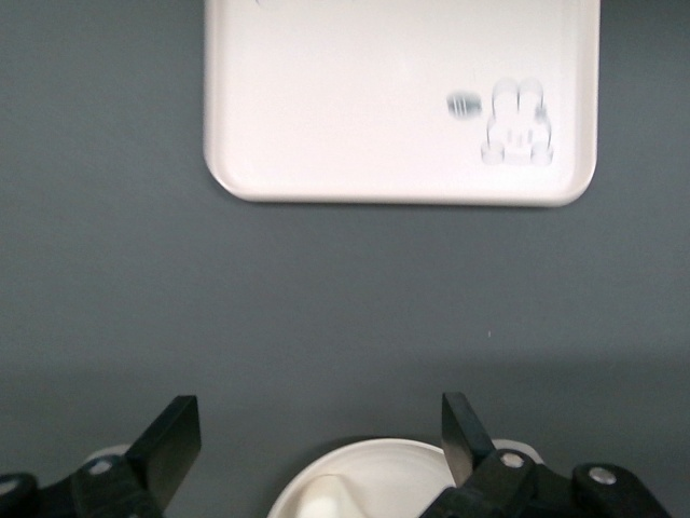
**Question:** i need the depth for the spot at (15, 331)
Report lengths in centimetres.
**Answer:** Looks like 33.7cm.

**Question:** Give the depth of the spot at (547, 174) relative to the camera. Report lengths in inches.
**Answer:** The camera is 13.4in from the spot at (547, 174).

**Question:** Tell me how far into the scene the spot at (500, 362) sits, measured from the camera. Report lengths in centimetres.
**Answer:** It's about 34.7cm away.

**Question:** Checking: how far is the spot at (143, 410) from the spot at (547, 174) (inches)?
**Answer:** About 15.1in apart.

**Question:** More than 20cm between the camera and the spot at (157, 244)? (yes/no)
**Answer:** Yes

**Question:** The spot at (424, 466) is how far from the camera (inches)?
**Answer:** The depth is 13.3in.

